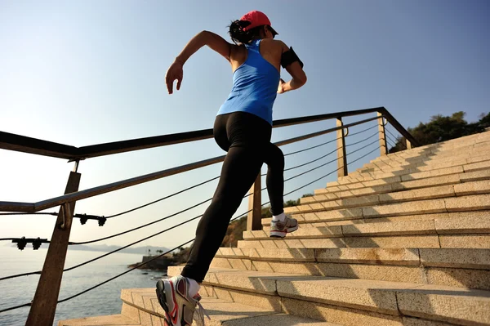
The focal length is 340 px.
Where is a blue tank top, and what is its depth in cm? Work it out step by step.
Location: (253, 86)
Edge pixels: (247, 111), (260, 40)
Span in the image = sqrt((260 - 247)^2 + (111 - 40)^2) = 72 px
True span: about 40.5 cm
Distance = focal length * true span / span in the image = 340 * 40.5 / 72 = 191.2 cm
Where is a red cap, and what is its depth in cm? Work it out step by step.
Location: (256, 20)
Edge pixels: (242, 15), (278, 33)
Span in the image = sqrt((278 - 242)^2 + (33 - 15)^2) = 40 px
True span: about 24.4 cm
Distance = focal length * true span / span in the image = 340 * 24.4 / 40 = 207.4 cm
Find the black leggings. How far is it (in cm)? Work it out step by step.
Location: (236, 182)
Edge pixels: (197, 280), (260, 118)
Span in the image = sqrt((260 - 197)^2 + (280 - 118)^2) = 174 px
True span: about 84.3 cm
Distance = focal length * true span / span in the image = 340 * 84.3 / 174 = 164.7 cm
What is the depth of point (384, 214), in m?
3.079
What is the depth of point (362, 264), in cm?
218.1
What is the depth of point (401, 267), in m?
2.004
